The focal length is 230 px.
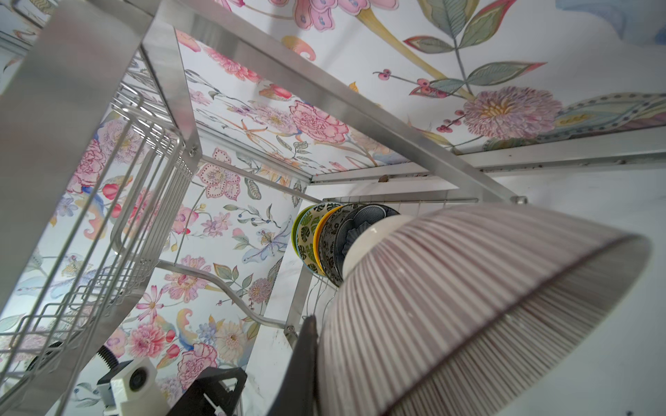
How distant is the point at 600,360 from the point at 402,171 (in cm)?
33.6

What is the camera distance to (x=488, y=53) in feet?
0.687

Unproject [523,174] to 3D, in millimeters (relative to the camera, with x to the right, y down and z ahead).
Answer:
(219, -23, 255)

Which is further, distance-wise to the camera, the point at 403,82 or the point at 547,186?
the point at 403,82

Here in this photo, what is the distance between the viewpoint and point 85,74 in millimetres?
96

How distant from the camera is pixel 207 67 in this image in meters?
0.418

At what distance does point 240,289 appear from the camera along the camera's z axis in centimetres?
88.1

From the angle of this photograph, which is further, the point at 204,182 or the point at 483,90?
the point at 204,182

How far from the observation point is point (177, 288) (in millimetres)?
800

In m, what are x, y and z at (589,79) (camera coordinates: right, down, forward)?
(0.225, -0.093, 0.197)

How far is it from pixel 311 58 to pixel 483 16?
0.188 metres

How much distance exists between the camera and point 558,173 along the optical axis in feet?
0.745

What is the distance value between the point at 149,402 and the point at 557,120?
540mm

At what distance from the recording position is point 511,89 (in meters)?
0.233

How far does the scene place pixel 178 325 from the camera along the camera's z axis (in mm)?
805

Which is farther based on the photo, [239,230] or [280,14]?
[239,230]

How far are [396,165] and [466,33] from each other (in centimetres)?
29.5
